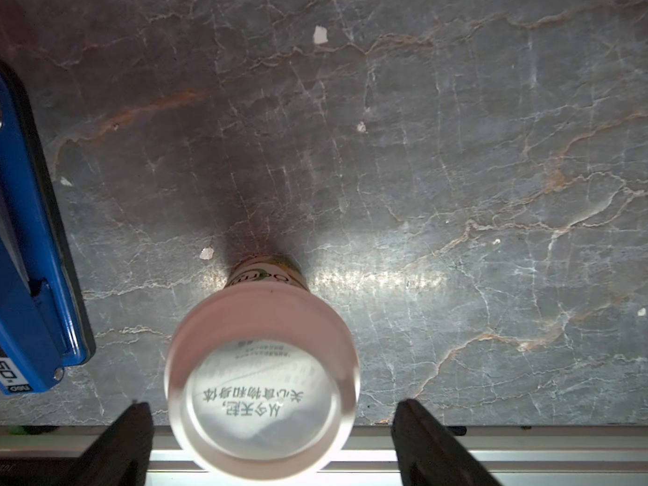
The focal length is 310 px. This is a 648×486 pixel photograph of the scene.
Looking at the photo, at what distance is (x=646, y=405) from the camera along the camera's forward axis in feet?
0.785

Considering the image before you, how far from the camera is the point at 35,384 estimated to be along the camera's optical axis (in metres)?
0.135

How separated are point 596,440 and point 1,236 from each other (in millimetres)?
377

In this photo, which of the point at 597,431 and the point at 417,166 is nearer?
the point at 417,166

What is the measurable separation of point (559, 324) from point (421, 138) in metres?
0.137

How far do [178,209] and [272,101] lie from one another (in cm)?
7.1

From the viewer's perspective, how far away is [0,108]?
0.399 feet

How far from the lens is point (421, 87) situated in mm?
160

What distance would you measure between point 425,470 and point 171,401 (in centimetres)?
7.7

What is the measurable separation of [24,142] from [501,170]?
0.238 metres

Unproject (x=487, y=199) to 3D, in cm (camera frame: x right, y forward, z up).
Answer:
(8.4, 18.2, 2.2)

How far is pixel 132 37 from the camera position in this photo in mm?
132

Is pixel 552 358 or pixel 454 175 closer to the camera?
pixel 454 175

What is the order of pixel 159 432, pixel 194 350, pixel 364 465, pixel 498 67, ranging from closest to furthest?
pixel 194 350 → pixel 498 67 → pixel 159 432 → pixel 364 465

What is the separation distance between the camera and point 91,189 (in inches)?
5.77

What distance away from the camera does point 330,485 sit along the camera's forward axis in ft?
0.740

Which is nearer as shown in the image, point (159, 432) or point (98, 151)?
point (98, 151)

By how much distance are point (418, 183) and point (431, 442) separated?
12.1 cm

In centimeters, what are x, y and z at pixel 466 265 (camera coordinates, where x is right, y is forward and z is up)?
(7.7, 19.2, -1.2)

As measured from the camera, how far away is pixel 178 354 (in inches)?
3.94

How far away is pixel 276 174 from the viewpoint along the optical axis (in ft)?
0.526

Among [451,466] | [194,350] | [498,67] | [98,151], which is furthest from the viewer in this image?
[498,67]

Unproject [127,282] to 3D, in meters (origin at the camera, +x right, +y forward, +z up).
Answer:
(-0.112, 0.163, -0.021)
